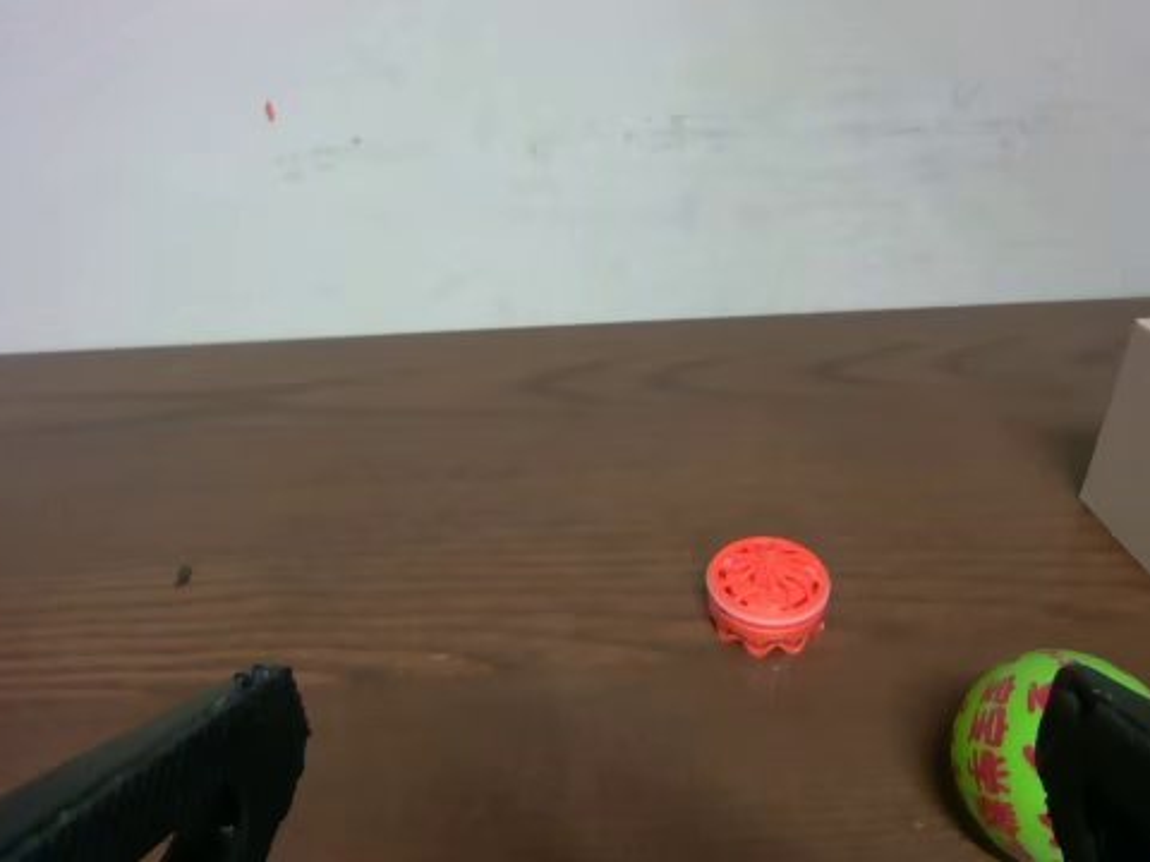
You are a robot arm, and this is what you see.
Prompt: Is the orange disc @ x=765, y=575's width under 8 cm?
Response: yes

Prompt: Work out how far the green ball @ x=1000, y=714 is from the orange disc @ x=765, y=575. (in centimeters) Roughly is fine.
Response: around 12 cm

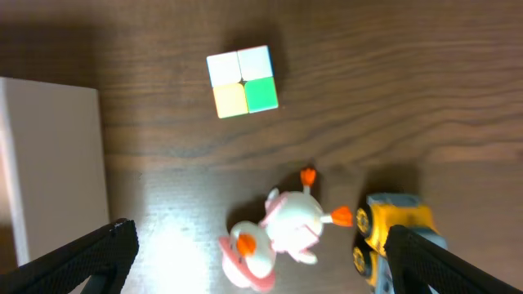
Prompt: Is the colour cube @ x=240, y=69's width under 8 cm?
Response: yes

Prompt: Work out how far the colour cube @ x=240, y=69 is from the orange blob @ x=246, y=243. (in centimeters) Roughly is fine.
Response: around 15 cm

